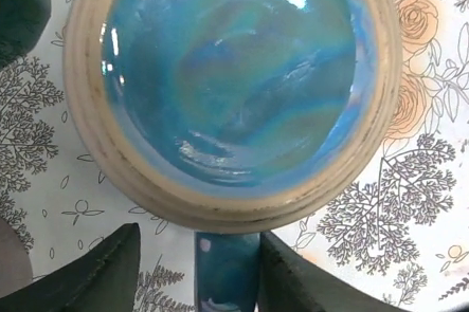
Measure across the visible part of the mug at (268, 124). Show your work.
Physical size ≈ 7.5 cm
Edges: (75, 124), (388, 124)
Apparent size = 388 − 75 = 313 px
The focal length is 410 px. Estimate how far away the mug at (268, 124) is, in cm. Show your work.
Distance from the camera = focal length × physical size ÷ apparent size = 410 × 7.5 ÷ 313 = 9.8 cm
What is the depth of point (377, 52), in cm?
9.7
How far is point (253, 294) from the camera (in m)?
0.13
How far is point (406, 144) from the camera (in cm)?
21.6
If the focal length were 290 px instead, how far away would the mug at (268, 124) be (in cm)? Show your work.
Distance from the camera = focal length × physical size ÷ apparent size = 290 × 7.5 ÷ 313 = 6.9 cm
